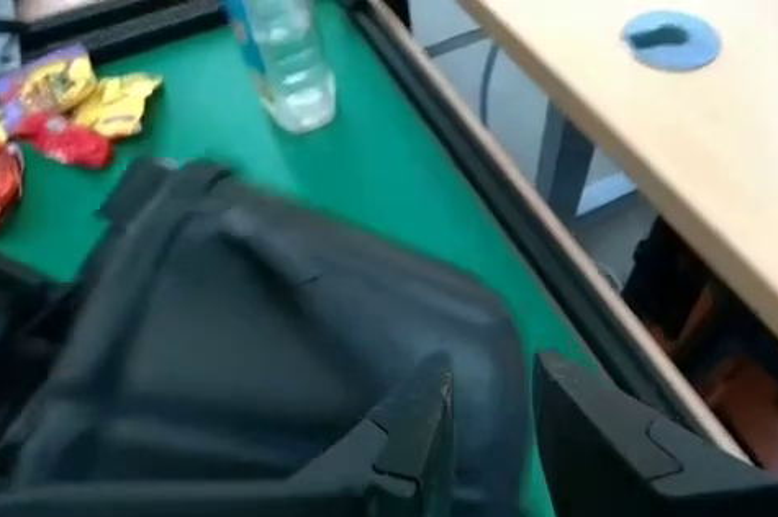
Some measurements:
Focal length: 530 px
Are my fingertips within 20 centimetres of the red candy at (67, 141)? nope
